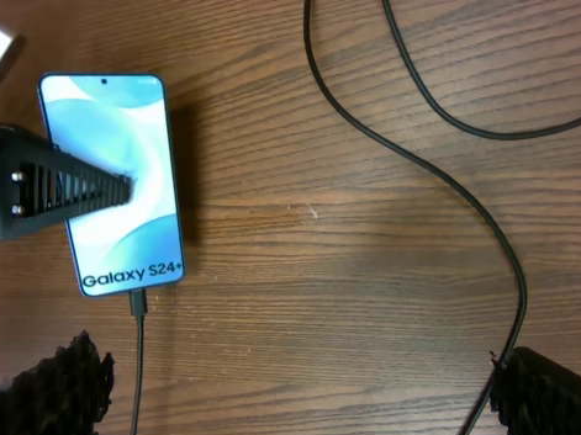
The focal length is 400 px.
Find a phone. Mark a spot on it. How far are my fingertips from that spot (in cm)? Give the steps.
Where the fingertips would meet: pixel (311, 367), depth: about 9.5 cm
Phone: pixel (103, 109), depth: about 26.8 cm
Forward = object depth - fingertip depth = 26.8 - 9.5 = 17.3 cm
Right of the fingertips: about -14.1 cm
Down from the fingertips: about -11.0 cm
Straight-line distance = sqrt(forward^2 + right^2 + down^2) = sqrt(17.3^2 + (-14.1)^2 + (-11.0)^2) = 24.9 cm
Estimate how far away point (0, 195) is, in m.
0.235
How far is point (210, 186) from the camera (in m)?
0.341
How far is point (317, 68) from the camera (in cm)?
30.4
